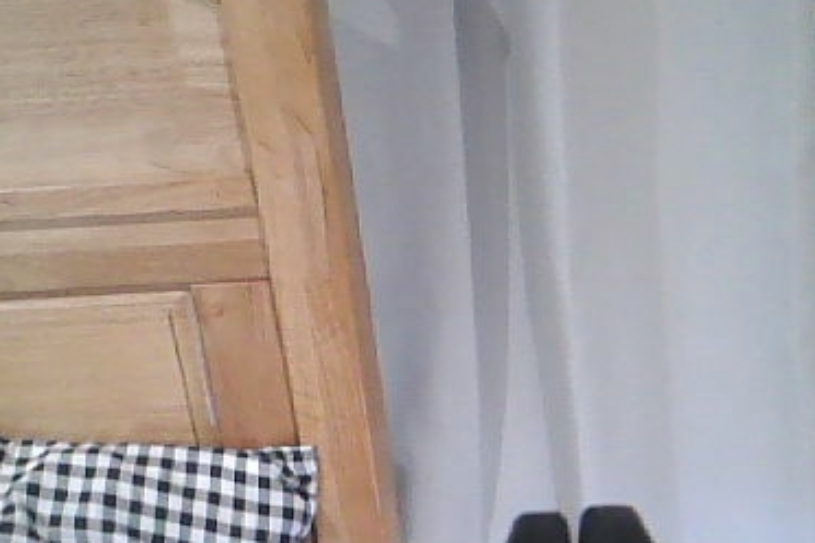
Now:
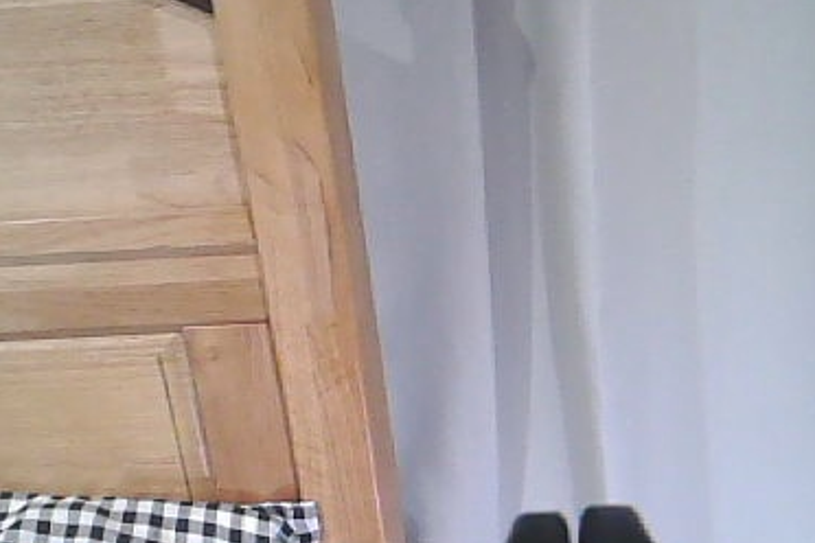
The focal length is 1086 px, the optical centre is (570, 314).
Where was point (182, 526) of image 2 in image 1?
[191, 468]
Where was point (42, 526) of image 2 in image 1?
[63, 468]
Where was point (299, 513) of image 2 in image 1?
[297, 456]
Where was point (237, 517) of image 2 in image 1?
[241, 460]
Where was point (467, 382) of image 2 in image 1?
[450, 340]
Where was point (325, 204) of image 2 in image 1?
[321, 171]
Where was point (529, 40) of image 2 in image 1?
[504, 23]
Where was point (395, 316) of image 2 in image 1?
[383, 279]
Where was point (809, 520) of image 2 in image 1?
[764, 463]
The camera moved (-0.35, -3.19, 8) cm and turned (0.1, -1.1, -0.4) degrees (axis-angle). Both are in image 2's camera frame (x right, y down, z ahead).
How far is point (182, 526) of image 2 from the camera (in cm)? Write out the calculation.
Same point in image 1: (191, 468)
Lens distortion: small
Corrected for the turn = (191, 468) rotated by (-0.1, 1.1, 0.4) degrees = (213, 466)
Shift in y = 466 − 526 = -60 px
Pixels from centre = 466 − 314 = 152 px
Depth = (focal length × move down − pixels from centre × move ahead) / shift = (1086 × (-3.19) − 152 × 8) / (-60) = (-3464.34 − 1216) / (-60) = -4680.34 / (-60) = 78.0 cm
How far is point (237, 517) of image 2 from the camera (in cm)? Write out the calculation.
Same point in image 1: (241, 460)
Lens distortion: small
Corrected for the turn = (241, 460) rotated by (-0.1, 1.1, 0.4) degrees = (263, 459)
Shift in y = 459 − 517 = -58 px
Pixels from centre = 459 − 314 = 145 px
Depth = (focal length × move down − pixels from centre × move ahead) / shift = (1086 × (-3.19) − 145 × 8) / (-58) = (-3464.34 − 1160) / (-58) = -4624.34 / (-58) = 79.7 cm
